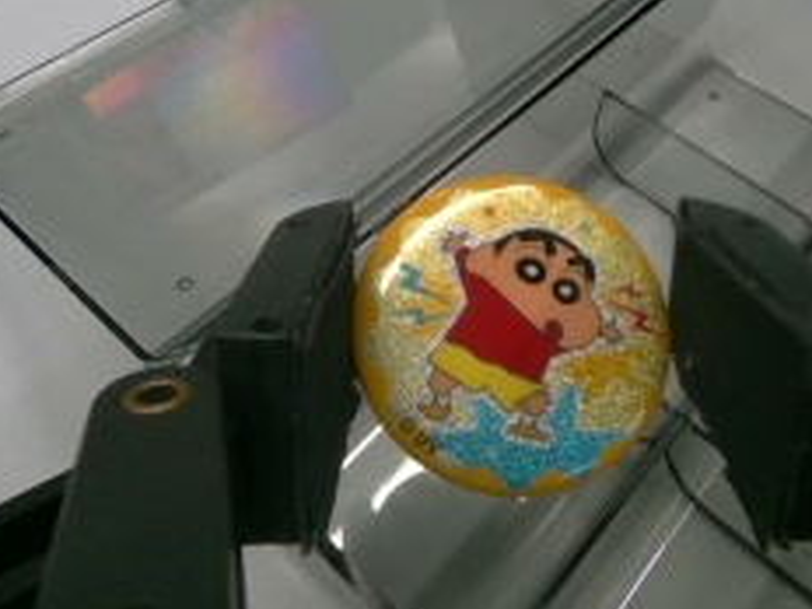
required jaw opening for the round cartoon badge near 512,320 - 0.04 m
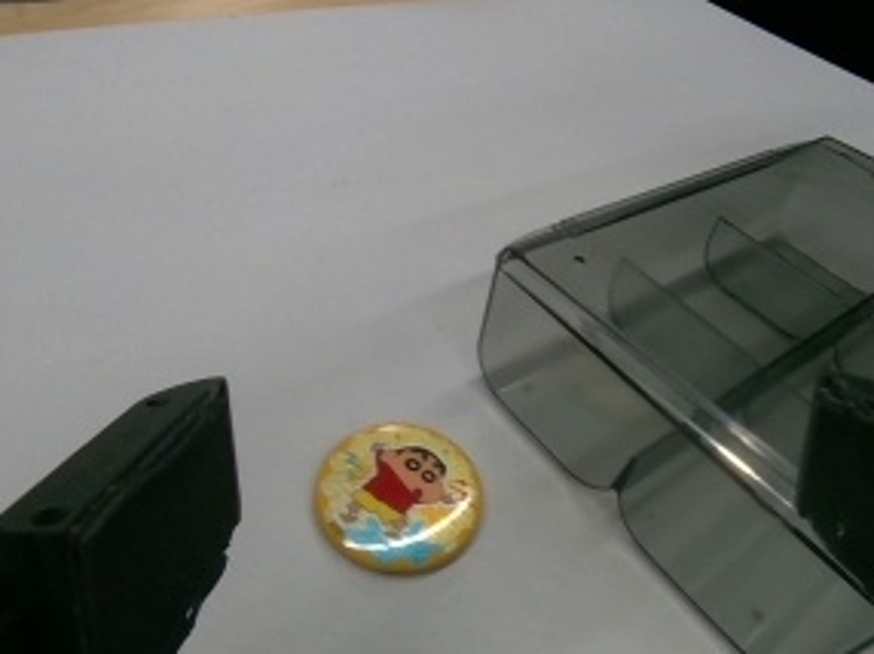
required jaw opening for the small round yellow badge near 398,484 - 0.04 m
